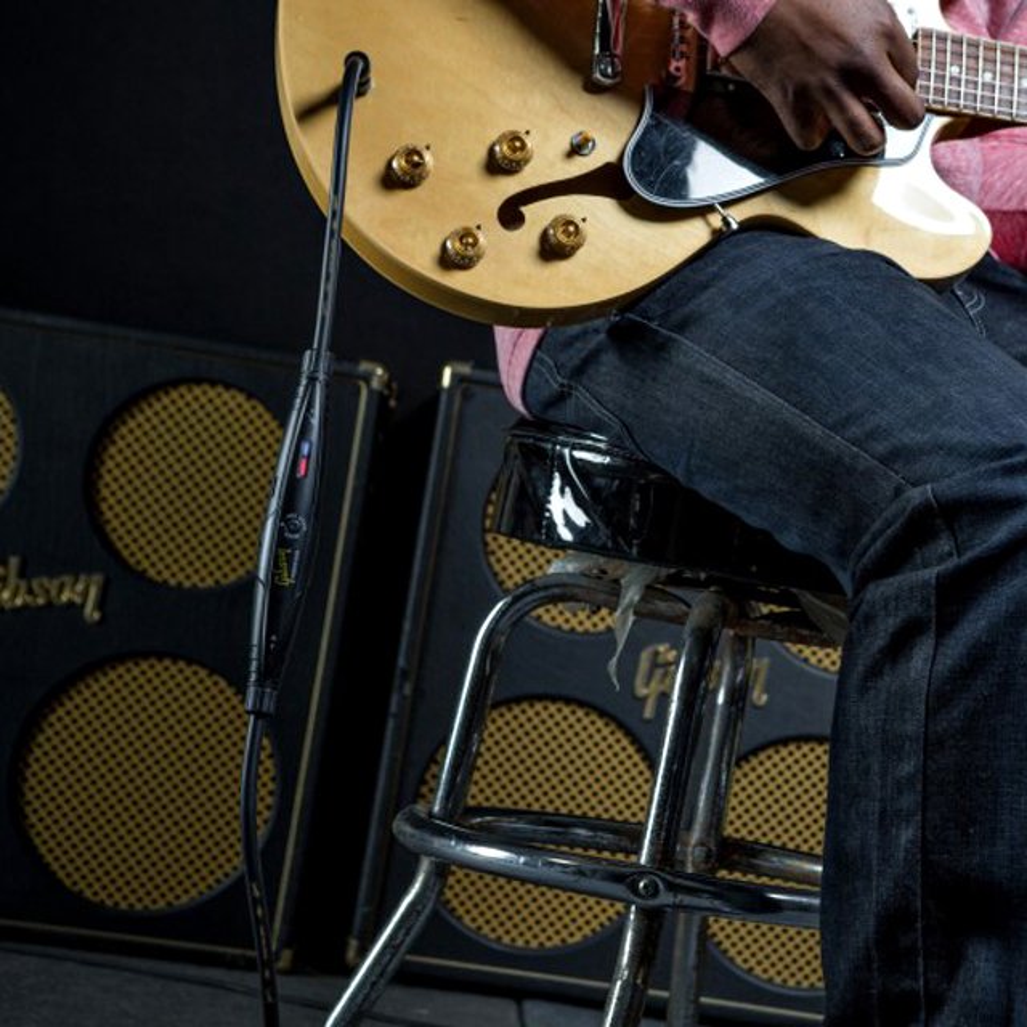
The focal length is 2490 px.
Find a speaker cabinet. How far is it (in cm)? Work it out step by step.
Pixel: (573, 756)
Edges: (448, 371), (732, 1021)
Size in pixels = √((732 − 448)² + (1021 − 371)²) = 709 px
Physical size ≈ 84.8 cm
Depth = focal length × physical size ÷ size in pixels = 2490 × 84.8 ÷ 709 = 297.8 cm
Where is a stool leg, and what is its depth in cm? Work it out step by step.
Pixel: (665, 806)
Edges: (620, 1024), (710, 591)
Size in pixels = √((710 − 620)² + (1024 − 591)²) = 442 px
Physical size ≈ 34.0 cm
Depth = focal length × physical size ÷ size in pixels = 2490 × 34.0 ÷ 442 = 191.5 cm
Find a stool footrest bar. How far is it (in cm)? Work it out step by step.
Pixel: (602, 873)
Edges: (393, 832), (817, 918)
Size in pixels = √((817 − 393)² + (918 − 832)²) = 433 px
Physical size ≈ 32.5 cm
Depth = focal length × physical size ÷ size in pixels = 2490 × 32.5 ÷ 433 = 186.9 cm
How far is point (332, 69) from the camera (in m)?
1.782
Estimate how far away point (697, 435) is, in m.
1.765
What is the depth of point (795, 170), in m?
1.867
